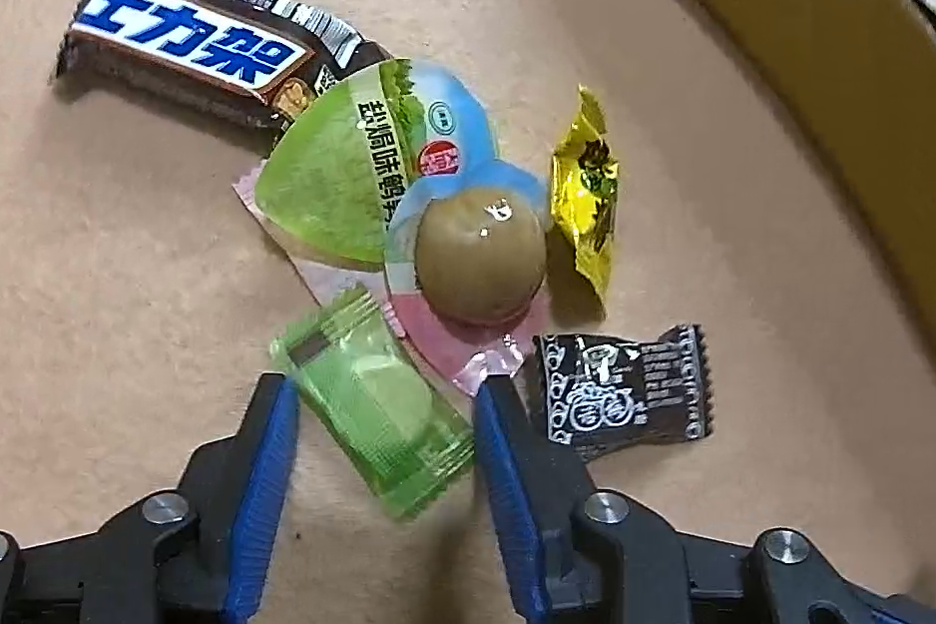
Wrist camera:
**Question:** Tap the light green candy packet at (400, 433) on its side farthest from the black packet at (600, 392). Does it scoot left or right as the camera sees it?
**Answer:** right

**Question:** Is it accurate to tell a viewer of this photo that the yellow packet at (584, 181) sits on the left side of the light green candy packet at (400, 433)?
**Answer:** no

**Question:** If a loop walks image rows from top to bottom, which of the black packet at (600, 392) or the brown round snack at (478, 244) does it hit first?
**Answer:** the brown round snack

